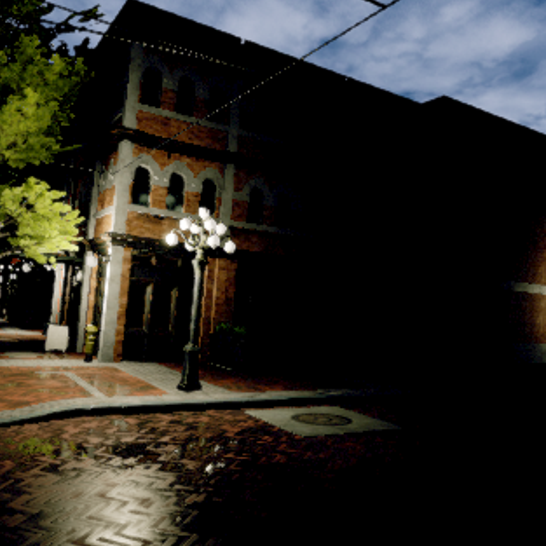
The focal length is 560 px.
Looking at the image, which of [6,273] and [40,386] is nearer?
[40,386]

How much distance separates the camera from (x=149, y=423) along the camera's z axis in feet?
29.4

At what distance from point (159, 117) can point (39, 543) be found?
1315cm

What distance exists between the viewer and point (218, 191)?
16.8 m

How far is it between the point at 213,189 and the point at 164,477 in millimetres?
11617

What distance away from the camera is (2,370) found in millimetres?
12937

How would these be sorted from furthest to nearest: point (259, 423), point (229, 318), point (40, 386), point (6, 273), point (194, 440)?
point (6, 273)
point (229, 318)
point (40, 386)
point (259, 423)
point (194, 440)

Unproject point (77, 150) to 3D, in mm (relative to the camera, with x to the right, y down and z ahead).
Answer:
(-7118, -4509, 21268)

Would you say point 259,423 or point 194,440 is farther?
point 259,423

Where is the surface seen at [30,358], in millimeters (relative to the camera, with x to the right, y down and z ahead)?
(-6306, 2236, 15407)

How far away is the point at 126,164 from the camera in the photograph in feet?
50.3

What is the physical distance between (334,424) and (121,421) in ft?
11.2

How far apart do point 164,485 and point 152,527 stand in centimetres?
110

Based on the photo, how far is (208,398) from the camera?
1057 cm

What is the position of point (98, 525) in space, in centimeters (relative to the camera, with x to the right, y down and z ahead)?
(-146, 214, 494)

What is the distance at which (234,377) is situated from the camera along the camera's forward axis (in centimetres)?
1382

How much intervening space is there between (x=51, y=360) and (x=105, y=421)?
690 cm

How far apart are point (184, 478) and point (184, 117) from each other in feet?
39.6

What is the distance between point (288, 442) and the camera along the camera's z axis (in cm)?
813

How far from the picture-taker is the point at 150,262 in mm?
15985

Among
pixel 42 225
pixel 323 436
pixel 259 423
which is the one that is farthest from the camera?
pixel 42 225

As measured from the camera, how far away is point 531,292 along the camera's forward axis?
24.0 m

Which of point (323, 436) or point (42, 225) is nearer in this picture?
point (323, 436)
